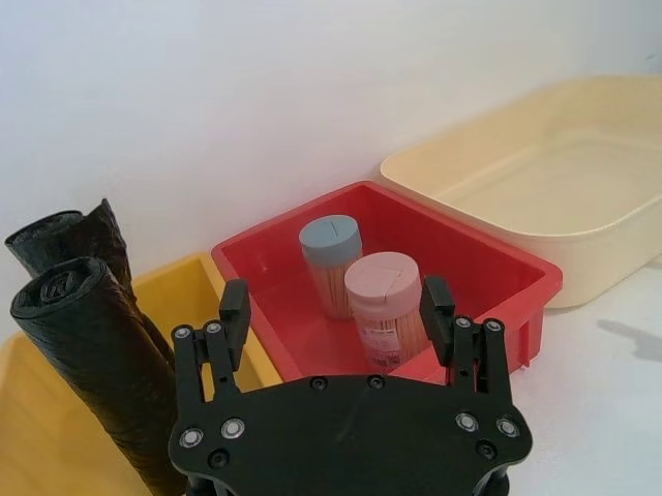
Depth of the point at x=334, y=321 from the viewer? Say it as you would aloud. Three hundred sixty-one millimetres.
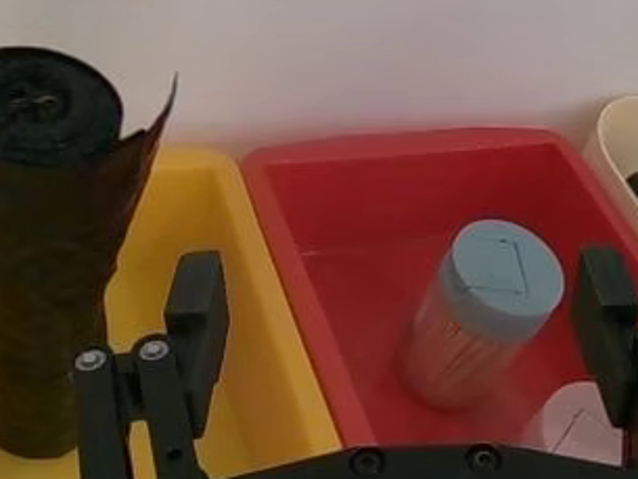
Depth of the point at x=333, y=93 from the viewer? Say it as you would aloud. Three hundred eighty-two millimetres.
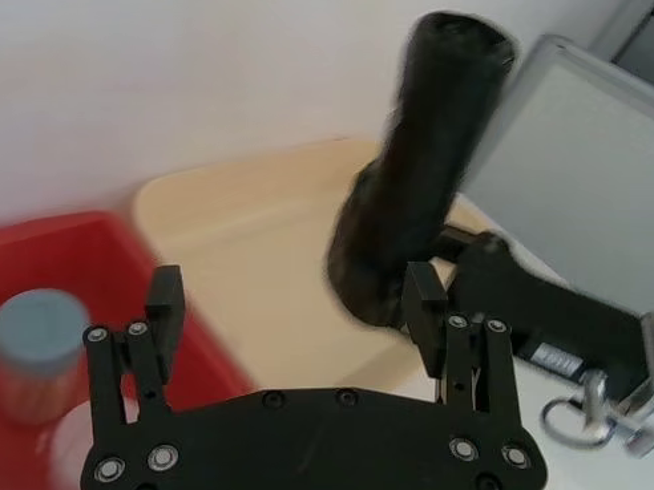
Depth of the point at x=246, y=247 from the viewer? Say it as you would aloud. Five hundred sixteen millimetres.
